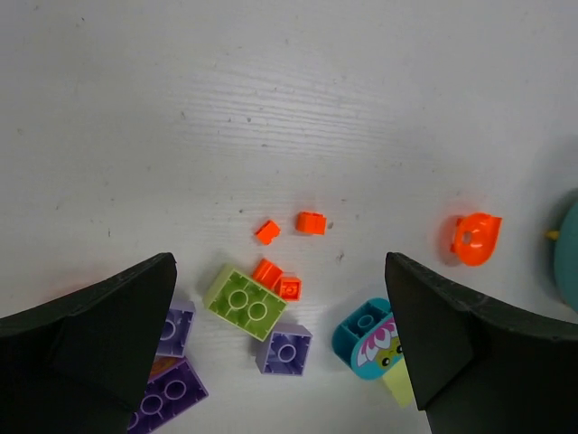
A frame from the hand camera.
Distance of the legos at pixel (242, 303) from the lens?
234mm.
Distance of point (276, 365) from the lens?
251mm.
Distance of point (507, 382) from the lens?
66mm.
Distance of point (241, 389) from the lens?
263mm.
